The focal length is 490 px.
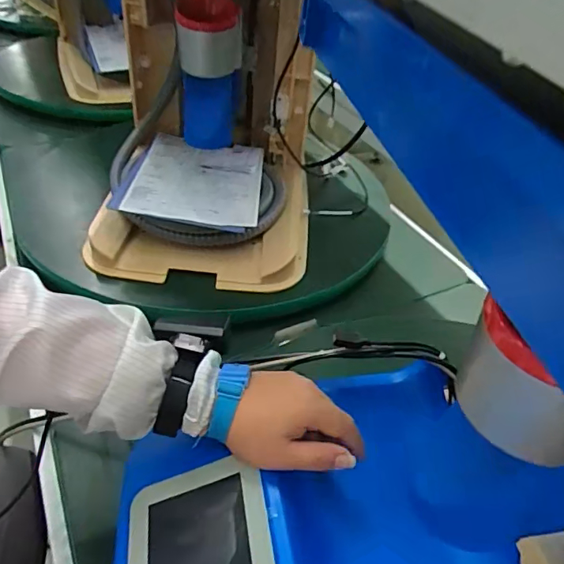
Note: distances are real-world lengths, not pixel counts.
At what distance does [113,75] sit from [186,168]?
52.6 centimetres

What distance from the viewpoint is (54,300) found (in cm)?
38.6

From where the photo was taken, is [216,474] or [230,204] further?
[230,204]

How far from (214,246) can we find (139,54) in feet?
1.22

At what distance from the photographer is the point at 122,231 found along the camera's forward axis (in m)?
0.77

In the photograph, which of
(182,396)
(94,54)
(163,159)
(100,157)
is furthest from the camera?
(94,54)

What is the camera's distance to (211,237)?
76.7 centimetres

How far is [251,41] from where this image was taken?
832 mm

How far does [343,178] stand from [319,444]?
0.73 metres

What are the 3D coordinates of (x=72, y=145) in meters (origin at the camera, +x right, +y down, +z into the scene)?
(-0.475, -0.309, 1.106)

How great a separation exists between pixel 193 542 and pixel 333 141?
2.564 ft

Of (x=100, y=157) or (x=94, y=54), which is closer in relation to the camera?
(x=100, y=157)

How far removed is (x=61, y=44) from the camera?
1338mm

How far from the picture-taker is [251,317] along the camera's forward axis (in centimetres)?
74.2

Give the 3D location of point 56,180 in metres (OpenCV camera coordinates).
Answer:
(-0.510, -0.230, 1.104)

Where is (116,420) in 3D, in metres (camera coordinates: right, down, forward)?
(-0.133, 0.111, 0.392)

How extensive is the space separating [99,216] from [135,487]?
0.45m

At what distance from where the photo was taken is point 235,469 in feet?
1.42

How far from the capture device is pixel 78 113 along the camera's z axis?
116.1 cm

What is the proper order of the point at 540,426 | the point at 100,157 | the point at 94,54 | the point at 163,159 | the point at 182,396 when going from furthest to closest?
the point at 94,54, the point at 100,157, the point at 163,159, the point at 182,396, the point at 540,426

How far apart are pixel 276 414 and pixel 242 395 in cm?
3.5

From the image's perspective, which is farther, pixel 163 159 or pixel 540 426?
pixel 163 159

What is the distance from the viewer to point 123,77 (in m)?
1.20
